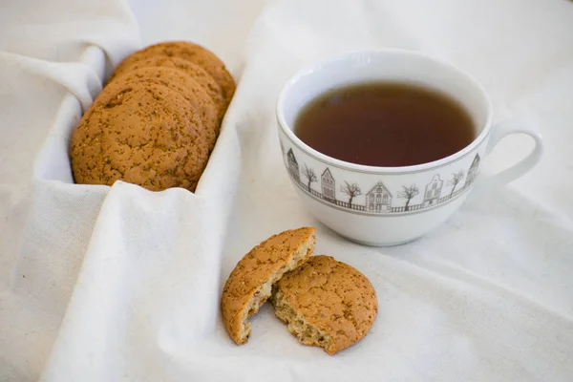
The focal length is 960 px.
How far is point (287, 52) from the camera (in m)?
0.557
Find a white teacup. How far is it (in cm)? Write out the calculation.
Pixel: (392, 187)
Edges: (283, 155), (541, 151)
Size in pixels = √((541 - 283)² + (155 - 151)²) = 258 px
Actual size ≈ 12.0 cm
Distance from the camera = focal length · actual size / size in pixels = 960 · 12.0 / 258 = 44.7 cm
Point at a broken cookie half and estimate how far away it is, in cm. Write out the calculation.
Pixel: (262, 277)
Edges: (224, 325), (303, 227)
Size in pixels = √((303 - 224)² + (325 - 227)²) = 126 px
Actual size ≈ 5.6 cm
Distance from the camera = focal length · actual size / size in pixels = 960 · 5.6 / 126 = 42.7 cm
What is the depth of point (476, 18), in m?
0.612
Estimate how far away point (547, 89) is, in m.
0.563
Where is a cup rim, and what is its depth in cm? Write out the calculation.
Pixel: (381, 168)
Edges: (276, 107), (490, 122)
Size in pixels = √((490 - 276)² + (122 - 107)²) = 215 px
Actual size ≈ 10.2 cm
Distance from the camera = focal length · actual size / size in pixels = 960 · 10.2 / 215 = 45.5 cm
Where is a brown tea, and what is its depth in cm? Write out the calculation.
Pixel: (384, 124)
Edges: (296, 122), (474, 126)
Size in pixels = √((474 - 296)² + (126 - 122)²) = 178 px
Actual size ≈ 8.8 cm
Distance from the camera = focal length · actual size / size in pixels = 960 · 8.8 / 178 = 47.5 cm
